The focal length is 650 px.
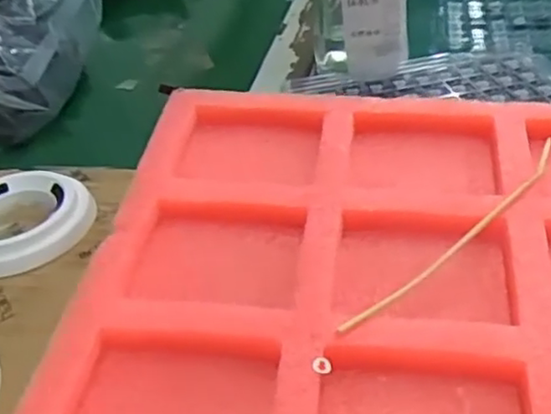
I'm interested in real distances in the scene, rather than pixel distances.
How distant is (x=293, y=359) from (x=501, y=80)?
0.262 meters

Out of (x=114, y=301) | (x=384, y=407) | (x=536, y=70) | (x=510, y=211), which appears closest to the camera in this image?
(x=384, y=407)

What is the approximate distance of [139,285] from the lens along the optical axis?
24.0 centimetres

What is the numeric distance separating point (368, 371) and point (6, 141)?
289mm

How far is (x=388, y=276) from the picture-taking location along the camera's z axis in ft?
0.811

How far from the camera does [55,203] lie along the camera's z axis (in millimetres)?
327

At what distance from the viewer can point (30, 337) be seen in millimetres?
262

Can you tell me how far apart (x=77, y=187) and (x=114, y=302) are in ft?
0.381

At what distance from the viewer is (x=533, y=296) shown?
22.3 cm

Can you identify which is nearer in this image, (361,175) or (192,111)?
(361,175)

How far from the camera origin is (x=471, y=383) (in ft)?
0.692

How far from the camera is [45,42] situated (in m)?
0.400

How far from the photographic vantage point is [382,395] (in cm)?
21.1

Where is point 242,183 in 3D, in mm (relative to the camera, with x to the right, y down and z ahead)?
(-14, -10, 282)

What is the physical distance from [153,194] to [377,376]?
121 millimetres

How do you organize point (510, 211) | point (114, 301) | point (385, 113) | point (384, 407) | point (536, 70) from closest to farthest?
point (384, 407) < point (114, 301) < point (510, 211) < point (385, 113) < point (536, 70)

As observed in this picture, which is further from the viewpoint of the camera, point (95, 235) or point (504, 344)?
point (95, 235)

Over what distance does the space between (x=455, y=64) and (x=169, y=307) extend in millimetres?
272

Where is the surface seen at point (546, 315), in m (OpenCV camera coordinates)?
(0.092, 0.037, 0.218)

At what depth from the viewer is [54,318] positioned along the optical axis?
0.269m

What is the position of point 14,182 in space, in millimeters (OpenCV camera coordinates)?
(-132, -12, 335)

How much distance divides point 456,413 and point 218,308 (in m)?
0.087

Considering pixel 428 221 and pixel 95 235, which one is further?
pixel 95 235
